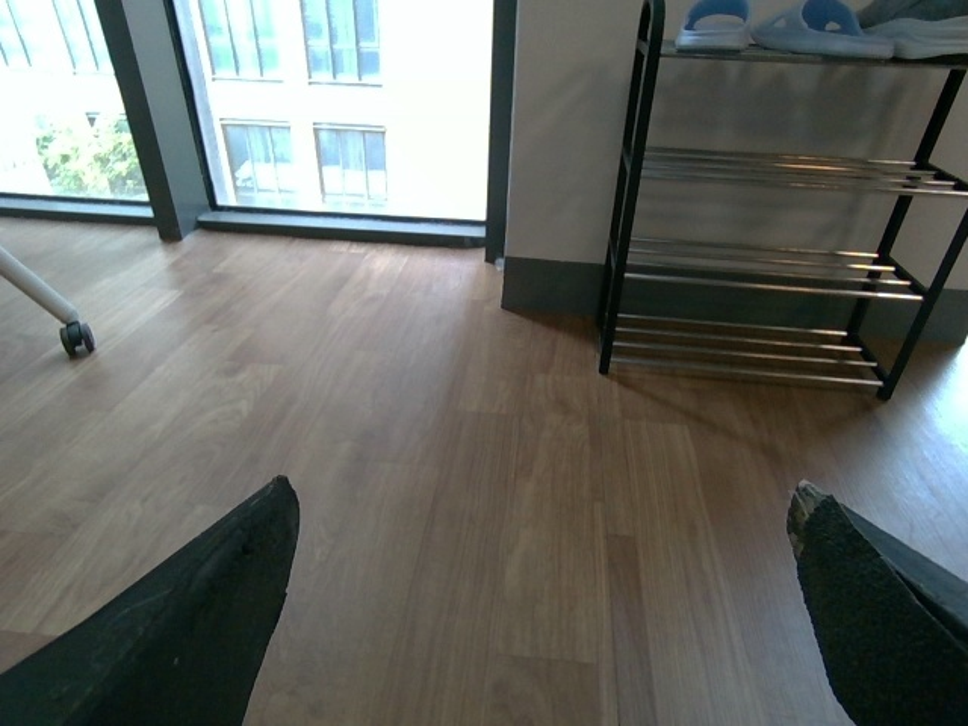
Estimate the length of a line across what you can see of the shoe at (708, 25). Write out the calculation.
Real size ≈ 8.6 cm
Edges: (682, 25), (747, 25)
Size in the image = 747 − 682 = 65 px
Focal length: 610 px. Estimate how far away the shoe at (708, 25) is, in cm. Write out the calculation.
Depth = focal length × real size / size in the image = 610 × 8.6 / 65 = 80.7 cm
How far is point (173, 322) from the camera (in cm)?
117.8
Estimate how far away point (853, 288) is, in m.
1.157
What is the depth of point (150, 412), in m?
0.931
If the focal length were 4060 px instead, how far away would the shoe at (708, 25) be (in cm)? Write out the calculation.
Depth = focal length × real size / size in the image = 4060 × 8.6 / 65 = 537.2 cm
